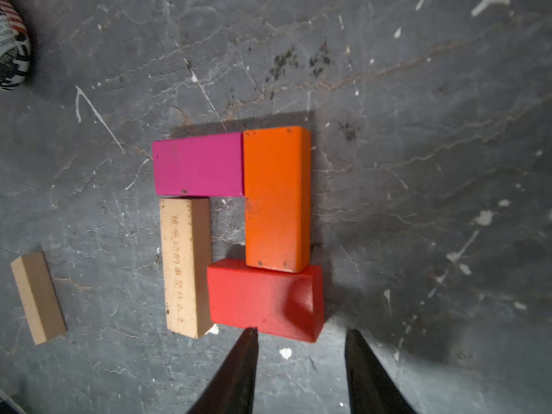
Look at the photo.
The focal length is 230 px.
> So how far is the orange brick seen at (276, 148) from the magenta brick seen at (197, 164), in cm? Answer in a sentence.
distance from the orange brick seen at (276, 148) to the magenta brick seen at (197, 164) is roughly 4.5 cm
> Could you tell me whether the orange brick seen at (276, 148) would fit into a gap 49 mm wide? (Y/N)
Y
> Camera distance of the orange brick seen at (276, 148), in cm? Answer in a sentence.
The range from the camera to the orange brick seen at (276, 148) is 10.2 cm.
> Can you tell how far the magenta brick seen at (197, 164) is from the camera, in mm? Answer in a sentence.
The z-distance from the camera to the magenta brick seen at (197, 164) is 119 mm.
